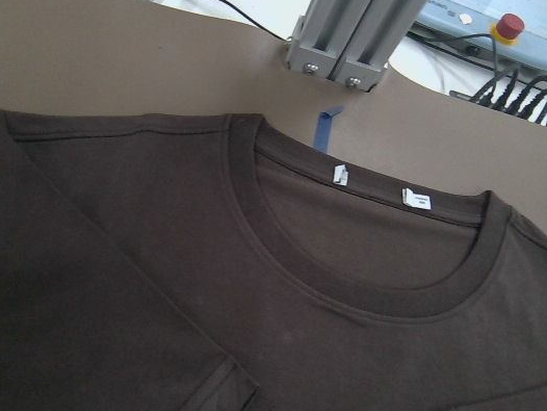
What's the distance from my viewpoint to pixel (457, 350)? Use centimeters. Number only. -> 28.1
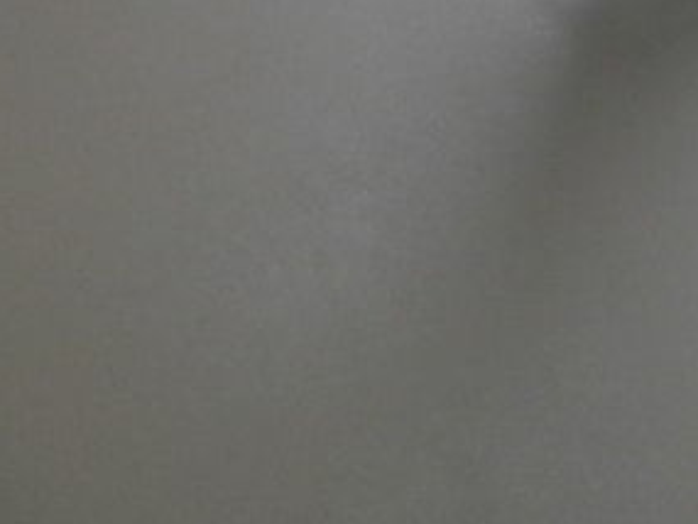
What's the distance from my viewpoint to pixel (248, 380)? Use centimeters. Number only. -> 30.7
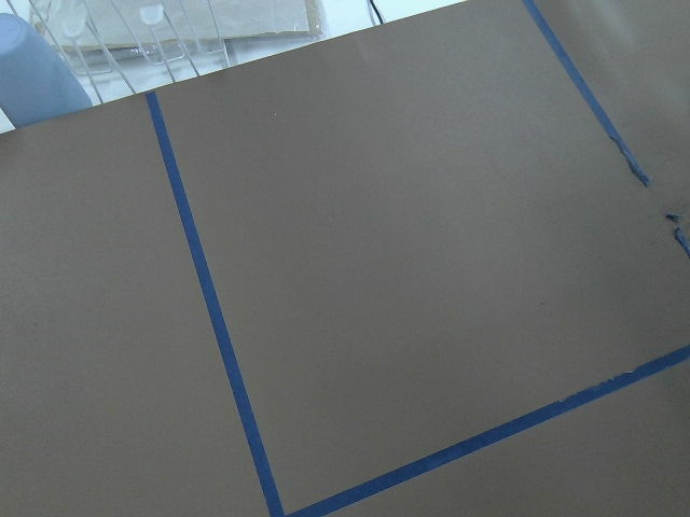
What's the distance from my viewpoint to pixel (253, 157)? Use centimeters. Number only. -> 46.2
